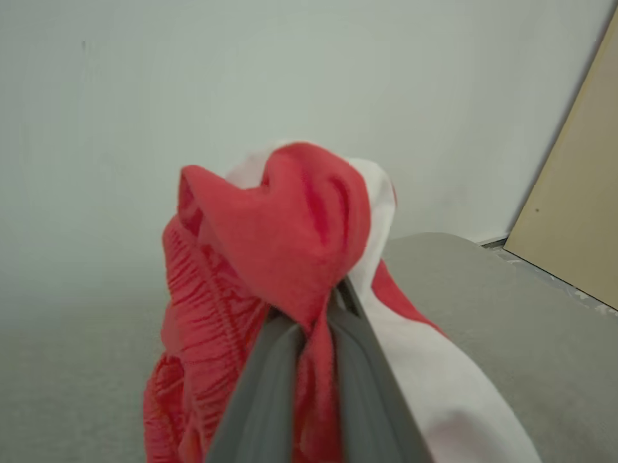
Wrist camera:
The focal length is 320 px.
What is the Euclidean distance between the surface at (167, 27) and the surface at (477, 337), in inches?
~22.2 inches
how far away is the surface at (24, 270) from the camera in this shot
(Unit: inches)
~18.0 inches
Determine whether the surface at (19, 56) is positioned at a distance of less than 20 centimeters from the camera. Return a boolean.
False
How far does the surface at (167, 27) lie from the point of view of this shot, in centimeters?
~42.2 centimeters
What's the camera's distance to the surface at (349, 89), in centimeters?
~58.1 centimeters
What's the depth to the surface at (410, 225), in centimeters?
~85.7 centimeters
